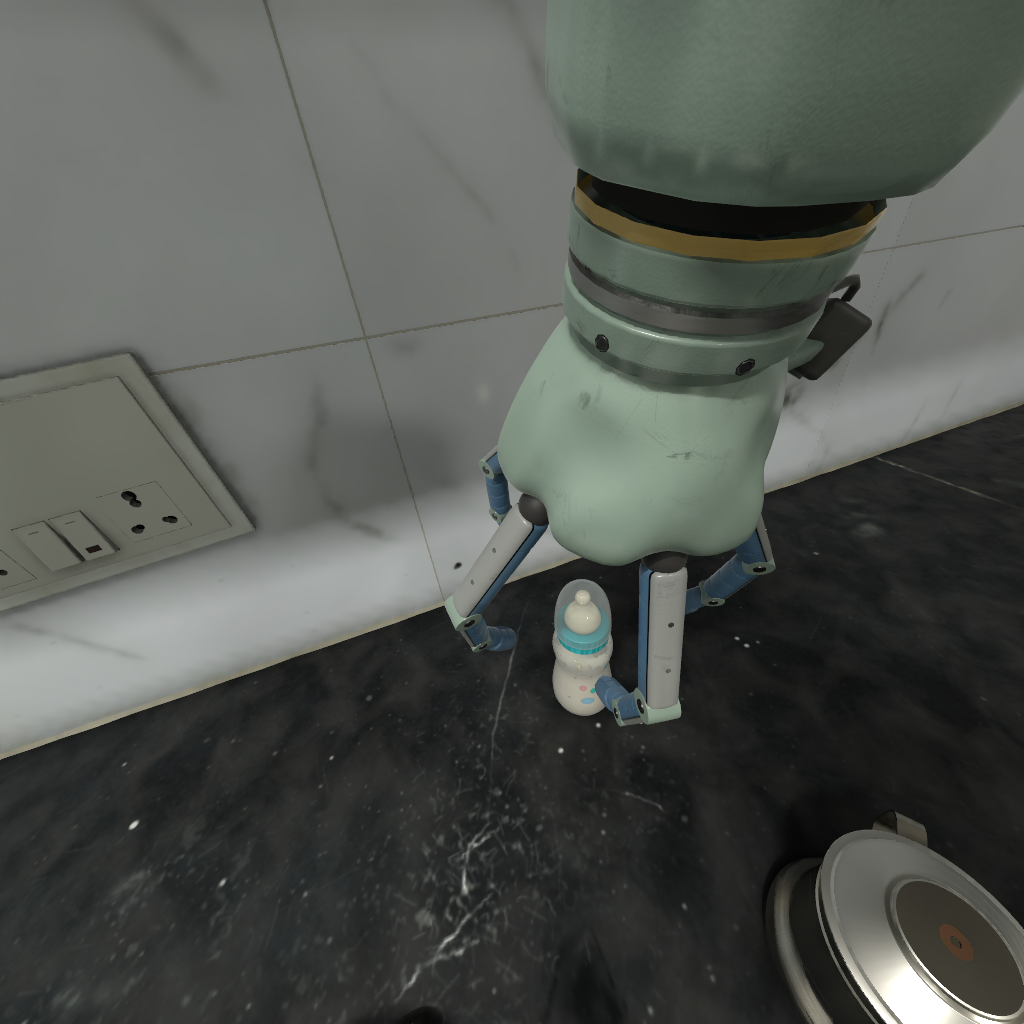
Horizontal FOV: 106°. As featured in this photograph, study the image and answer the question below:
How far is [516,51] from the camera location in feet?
0.82

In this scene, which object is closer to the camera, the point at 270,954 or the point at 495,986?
the point at 495,986

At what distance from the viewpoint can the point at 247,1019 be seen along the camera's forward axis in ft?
0.76

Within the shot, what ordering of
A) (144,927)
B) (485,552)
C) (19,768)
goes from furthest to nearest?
(19,768) → (144,927) → (485,552)

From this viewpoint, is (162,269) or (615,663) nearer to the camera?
(162,269)

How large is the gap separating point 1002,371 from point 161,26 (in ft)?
3.78

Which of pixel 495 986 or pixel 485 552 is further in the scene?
pixel 495 986

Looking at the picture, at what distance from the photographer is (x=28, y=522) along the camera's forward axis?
28.2cm

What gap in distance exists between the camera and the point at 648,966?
9.13 inches

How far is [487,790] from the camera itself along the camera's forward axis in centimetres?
31.5

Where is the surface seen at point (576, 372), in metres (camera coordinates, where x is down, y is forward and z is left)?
(-0.036, 0.098, -0.017)

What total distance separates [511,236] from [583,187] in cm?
26.6

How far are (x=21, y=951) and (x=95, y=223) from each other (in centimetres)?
48.6

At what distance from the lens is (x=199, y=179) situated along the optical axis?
0.23 metres

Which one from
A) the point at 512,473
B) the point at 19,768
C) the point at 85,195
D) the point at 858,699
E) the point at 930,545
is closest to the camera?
the point at 512,473

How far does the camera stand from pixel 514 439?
12.2 centimetres

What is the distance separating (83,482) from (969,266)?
1.00 meters

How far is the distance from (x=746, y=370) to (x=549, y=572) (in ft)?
1.46

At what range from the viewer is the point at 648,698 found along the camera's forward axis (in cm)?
14.9

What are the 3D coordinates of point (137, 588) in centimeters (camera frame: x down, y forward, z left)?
(6.9, 34.2, 33.6)

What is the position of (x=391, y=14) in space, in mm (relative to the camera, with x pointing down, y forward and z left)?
(-293, 225, 71)

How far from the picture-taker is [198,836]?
309 millimetres

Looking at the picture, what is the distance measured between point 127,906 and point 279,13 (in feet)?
1.93
